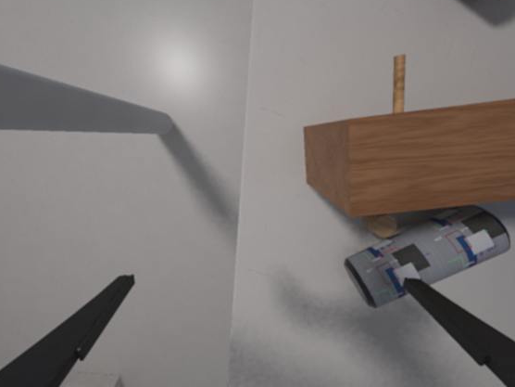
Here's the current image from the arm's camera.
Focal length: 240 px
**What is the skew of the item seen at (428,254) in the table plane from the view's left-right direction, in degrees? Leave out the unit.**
28

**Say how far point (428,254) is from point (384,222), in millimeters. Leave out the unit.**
43

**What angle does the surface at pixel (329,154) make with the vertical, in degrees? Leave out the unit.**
0

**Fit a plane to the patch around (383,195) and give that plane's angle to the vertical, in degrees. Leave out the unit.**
90

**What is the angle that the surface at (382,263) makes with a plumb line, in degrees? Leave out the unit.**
35

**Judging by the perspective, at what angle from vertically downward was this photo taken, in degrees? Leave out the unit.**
14

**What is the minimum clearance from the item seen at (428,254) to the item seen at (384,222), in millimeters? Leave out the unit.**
6

